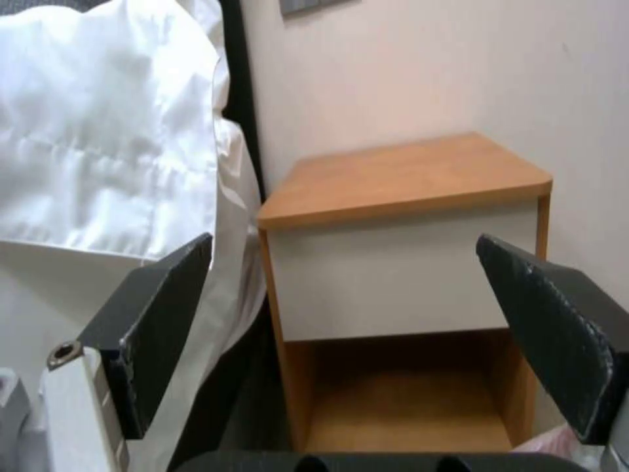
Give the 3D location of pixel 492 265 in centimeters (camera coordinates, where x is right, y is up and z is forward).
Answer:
(6.4, -0.8, 11.3)

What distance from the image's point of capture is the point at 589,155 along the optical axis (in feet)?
2.16

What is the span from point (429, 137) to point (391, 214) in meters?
0.36

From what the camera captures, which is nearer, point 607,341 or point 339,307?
point 607,341

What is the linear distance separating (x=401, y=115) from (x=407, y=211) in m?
0.35

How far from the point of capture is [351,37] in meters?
0.67

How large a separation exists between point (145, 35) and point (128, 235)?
91 mm

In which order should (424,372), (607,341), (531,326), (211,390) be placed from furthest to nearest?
(424,372), (211,390), (531,326), (607,341)

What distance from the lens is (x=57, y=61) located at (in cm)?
17.6

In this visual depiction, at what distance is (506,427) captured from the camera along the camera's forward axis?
55.3cm

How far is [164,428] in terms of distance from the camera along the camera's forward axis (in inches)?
10.13

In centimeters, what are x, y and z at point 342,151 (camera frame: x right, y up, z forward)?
(6.4, 14.6, 73.5)

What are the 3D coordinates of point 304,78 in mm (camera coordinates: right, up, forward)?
(-23, 261, 707)

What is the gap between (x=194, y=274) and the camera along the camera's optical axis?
0.358 ft

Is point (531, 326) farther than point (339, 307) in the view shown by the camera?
No

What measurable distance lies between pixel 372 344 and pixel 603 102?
2.014ft

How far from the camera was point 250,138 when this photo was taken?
0.73m

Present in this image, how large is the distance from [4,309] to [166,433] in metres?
0.14

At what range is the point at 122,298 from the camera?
86mm

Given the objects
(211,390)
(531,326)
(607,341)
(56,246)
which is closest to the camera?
(607,341)

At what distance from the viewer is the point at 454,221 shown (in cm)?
40.9

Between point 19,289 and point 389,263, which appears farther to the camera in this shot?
point 389,263

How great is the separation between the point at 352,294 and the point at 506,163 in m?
0.26
